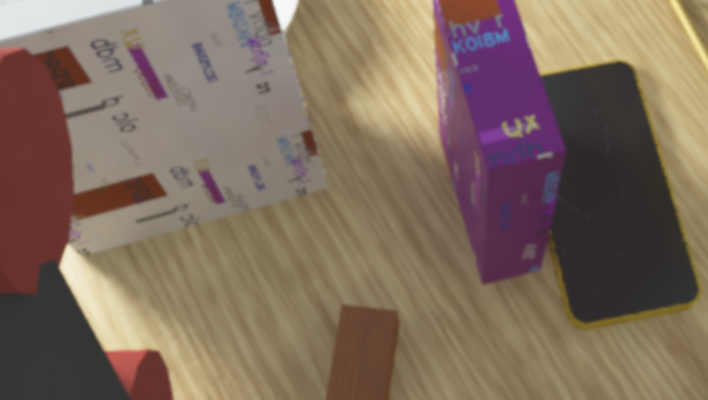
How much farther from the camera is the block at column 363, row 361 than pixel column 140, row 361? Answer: 18.9 centimeters
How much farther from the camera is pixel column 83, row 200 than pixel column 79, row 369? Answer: 27.6 centimeters
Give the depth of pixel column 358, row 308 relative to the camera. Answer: 58.8 centimeters
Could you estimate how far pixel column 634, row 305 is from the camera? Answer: 59.1 centimeters
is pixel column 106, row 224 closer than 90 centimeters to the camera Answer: yes
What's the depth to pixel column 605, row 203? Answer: 61.5 centimeters
